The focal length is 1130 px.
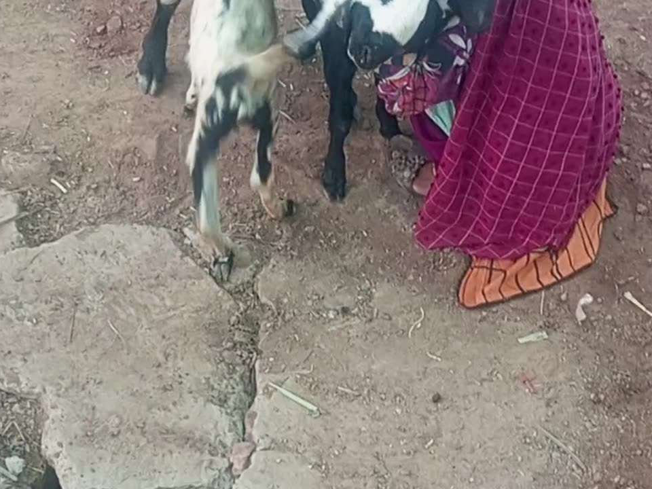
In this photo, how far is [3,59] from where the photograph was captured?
3475 millimetres

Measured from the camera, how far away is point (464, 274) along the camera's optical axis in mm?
3045

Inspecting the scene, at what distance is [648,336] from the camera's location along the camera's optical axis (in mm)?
2940

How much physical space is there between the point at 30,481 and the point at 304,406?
66 centimetres

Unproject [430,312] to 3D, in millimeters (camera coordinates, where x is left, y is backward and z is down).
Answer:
(-275, -2965, 179)

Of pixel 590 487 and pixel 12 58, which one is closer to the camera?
pixel 590 487

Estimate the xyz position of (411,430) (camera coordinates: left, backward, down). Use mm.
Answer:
(-205, -2728, 448)

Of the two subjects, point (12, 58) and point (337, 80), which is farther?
point (12, 58)

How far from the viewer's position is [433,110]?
9.71 feet

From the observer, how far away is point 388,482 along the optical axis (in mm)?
2630

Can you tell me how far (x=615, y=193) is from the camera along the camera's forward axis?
3.20 m

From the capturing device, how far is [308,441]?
2683 mm

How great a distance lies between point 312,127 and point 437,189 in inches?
23.3

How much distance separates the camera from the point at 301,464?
264 centimetres

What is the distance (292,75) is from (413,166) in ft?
1.72

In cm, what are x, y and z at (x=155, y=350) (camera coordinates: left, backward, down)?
(42, -282, 26)

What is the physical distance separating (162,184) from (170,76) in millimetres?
419

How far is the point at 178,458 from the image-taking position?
8.60 feet

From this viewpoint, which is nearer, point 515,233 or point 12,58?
point 515,233

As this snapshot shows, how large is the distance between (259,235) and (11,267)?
2.13 ft

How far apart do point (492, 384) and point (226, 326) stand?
69 cm
